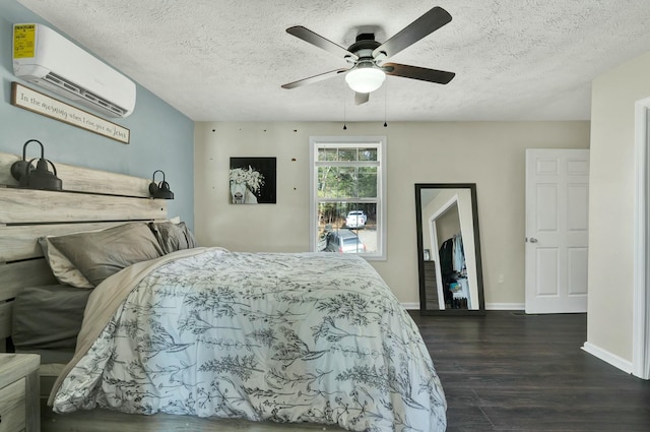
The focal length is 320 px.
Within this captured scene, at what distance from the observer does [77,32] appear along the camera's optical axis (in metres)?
2.14

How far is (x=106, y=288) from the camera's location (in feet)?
5.66

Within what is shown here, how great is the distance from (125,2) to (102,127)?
102 cm

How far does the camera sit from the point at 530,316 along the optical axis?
3.85 m

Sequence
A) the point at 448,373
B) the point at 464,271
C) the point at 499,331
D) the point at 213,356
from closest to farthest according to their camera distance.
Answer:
the point at 213,356 → the point at 448,373 → the point at 499,331 → the point at 464,271

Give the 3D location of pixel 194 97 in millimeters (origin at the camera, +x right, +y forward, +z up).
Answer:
(-1343, 3297, 1223)

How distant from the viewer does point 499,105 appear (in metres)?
3.54

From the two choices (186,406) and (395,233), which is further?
(395,233)

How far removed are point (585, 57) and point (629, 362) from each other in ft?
7.89

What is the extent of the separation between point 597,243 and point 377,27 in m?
2.65

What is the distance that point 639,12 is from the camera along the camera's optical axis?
1.93m

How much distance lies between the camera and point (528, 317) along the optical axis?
3812 millimetres

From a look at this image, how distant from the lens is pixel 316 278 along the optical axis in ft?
6.21

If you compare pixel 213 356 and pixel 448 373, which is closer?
pixel 213 356

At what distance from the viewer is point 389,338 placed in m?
1.57

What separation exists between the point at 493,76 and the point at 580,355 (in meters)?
2.56

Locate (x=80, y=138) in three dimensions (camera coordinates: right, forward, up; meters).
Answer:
(-1.76, 2.31, 0.56)

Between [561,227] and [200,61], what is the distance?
436 centimetres

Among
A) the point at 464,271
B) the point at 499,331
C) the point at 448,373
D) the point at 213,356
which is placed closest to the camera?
the point at 213,356

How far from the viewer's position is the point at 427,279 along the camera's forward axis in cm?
405

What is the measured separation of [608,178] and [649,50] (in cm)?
98

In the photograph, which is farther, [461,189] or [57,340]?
[461,189]

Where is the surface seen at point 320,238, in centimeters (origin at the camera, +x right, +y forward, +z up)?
(-6, 427, -30)
